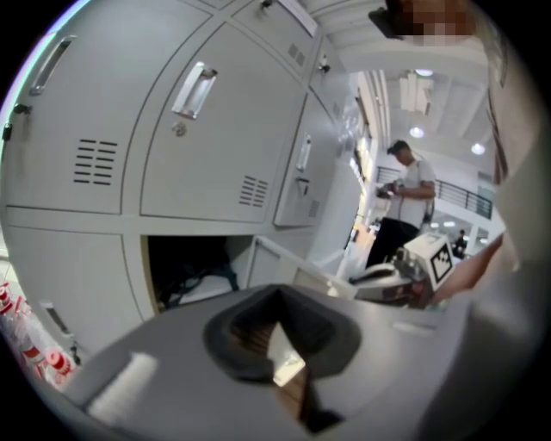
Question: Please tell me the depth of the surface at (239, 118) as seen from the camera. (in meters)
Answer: 0.206 m

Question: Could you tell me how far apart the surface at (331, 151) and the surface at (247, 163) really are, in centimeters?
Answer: 41.5 cm

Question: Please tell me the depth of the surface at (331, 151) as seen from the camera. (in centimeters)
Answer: 48.5 cm

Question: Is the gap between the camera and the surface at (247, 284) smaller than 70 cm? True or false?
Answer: True

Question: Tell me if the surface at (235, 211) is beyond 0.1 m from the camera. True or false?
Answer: True

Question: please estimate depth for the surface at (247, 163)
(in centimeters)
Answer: 25.2 cm

